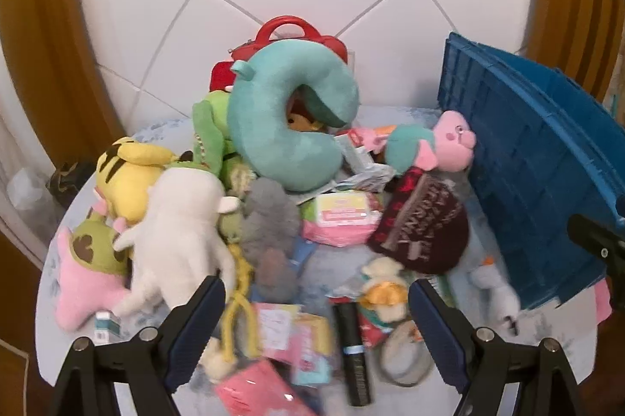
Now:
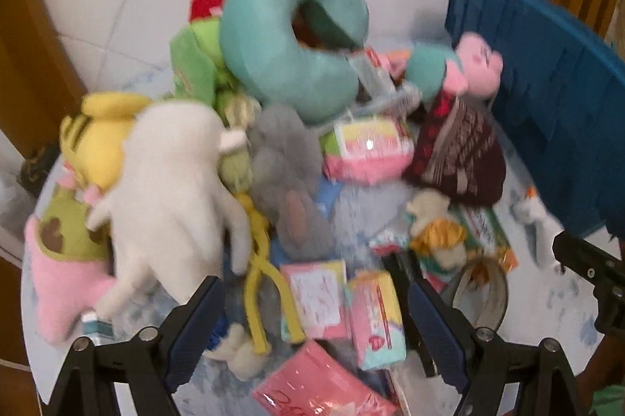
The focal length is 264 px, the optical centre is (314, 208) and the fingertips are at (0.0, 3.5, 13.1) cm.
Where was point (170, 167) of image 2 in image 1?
[181, 218]
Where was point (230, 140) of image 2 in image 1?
[227, 204]
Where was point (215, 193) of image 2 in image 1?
[212, 243]
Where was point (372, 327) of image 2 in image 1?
[305, 354]
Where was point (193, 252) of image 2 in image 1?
[191, 281]
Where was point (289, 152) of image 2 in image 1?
[270, 218]
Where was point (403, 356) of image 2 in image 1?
[327, 380]
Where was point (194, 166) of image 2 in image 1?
[198, 221]
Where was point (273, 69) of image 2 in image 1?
[264, 150]
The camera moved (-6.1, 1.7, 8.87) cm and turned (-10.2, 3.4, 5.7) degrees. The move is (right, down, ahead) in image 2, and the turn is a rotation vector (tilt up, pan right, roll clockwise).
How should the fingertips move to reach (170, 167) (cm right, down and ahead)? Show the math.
In image 1: (181, 218)
Lens distortion: too large to triangulate
Depth ≈ 22.5 cm
Right of the camera ≈ -13.8 cm
Down from the camera ≈ -4.0 cm
From the fingertips = (right, down, depth) - fingertips = (-13.8, -4.0, 22.5) - (0.0, 3.5, 13.1) = (-13.8, -7.5, 9.4) cm
Between the fingers? no
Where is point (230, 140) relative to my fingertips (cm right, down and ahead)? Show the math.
In image 1: (227, 204)
Lens distortion: too large to triangulate
Depth ≈ 26.2 cm
Right of the camera ≈ -8.8 cm
Down from the camera ≈ -7.2 cm
From the fingertips = (right, down, depth) - fingertips = (-8.8, -7.2, 26.2) - (0.0, 3.5, 13.1) = (-8.8, -10.7, 13.1) cm
Between the fingers? no
